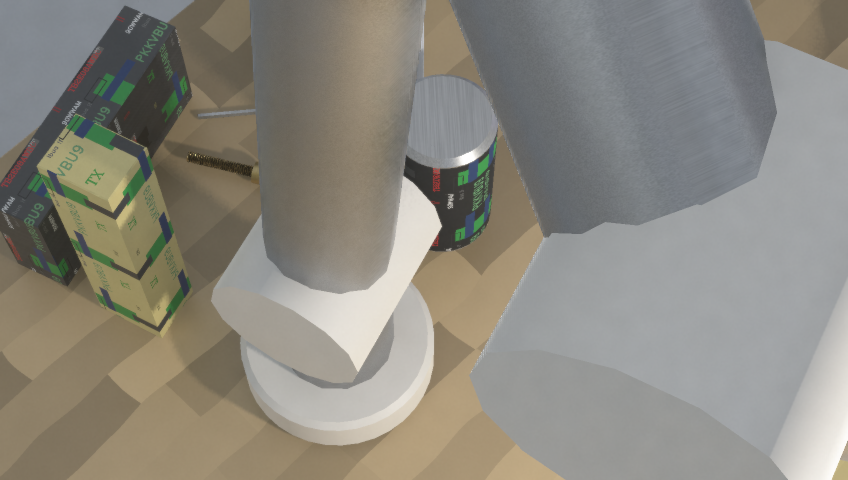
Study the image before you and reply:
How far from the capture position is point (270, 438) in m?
0.954

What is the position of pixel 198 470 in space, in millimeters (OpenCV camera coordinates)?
(-140, 143, 944)

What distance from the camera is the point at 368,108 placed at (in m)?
0.628

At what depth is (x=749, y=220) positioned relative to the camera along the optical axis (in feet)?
1.184

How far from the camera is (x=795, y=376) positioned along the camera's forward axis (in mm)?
351

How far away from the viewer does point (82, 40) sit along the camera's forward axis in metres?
2.094

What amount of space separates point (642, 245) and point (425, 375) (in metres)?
0.585

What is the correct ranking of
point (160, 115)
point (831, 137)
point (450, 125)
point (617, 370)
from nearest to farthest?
point (617, 370) < point (831, 137) < point (450, 125) < point (160, 115)

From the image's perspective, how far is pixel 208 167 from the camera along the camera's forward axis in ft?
3.413

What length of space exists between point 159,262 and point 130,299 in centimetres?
4.1

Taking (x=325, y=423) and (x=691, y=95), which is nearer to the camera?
(x=691, y=95)

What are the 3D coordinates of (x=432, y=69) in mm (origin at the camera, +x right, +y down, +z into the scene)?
(6, -121, 1076)

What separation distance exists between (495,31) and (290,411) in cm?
58.3

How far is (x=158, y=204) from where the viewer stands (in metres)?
0.880

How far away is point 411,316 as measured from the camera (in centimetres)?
95.3

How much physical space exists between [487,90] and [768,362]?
101 millimetres

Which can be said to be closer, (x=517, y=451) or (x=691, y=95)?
(x=691, y=95)
